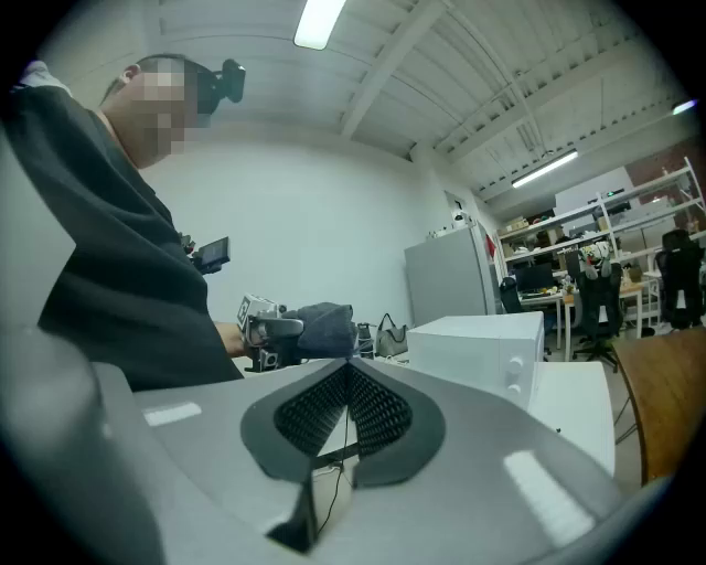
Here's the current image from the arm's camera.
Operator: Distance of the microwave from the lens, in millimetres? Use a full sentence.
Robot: The distance from the camera to the microwave is 374 millimetres.
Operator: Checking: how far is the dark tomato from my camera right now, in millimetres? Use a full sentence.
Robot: I can't answer that: there isn't a dark tomato in the photo.
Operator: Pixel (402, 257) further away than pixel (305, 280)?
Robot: yep
